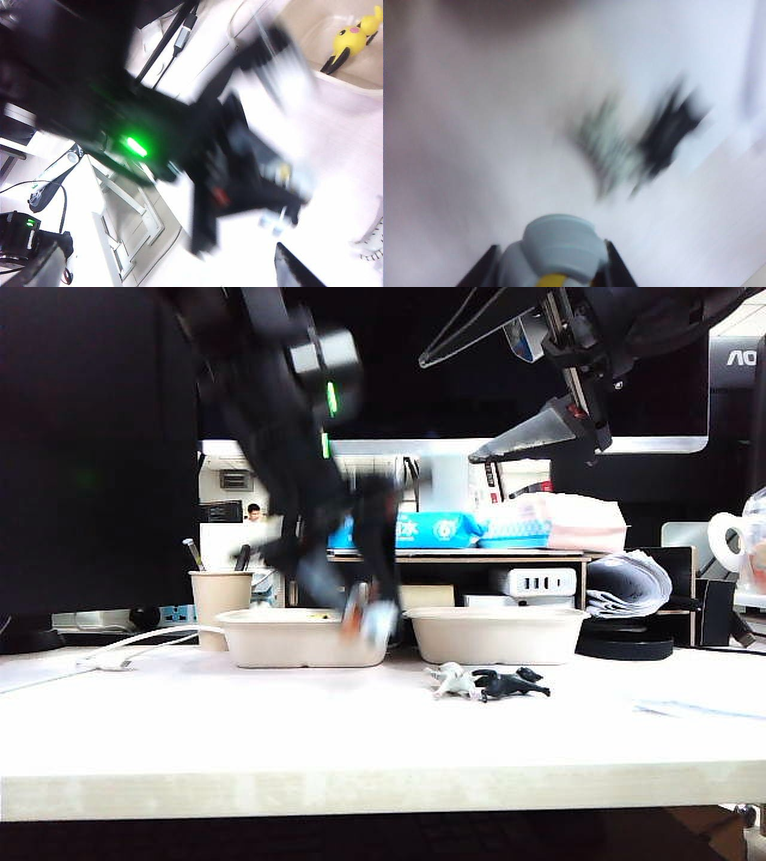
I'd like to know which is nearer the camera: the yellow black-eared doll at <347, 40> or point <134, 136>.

point <134, 136>

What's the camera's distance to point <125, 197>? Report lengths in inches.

64.7

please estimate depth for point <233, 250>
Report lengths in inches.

12.1

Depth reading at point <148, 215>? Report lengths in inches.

62.3

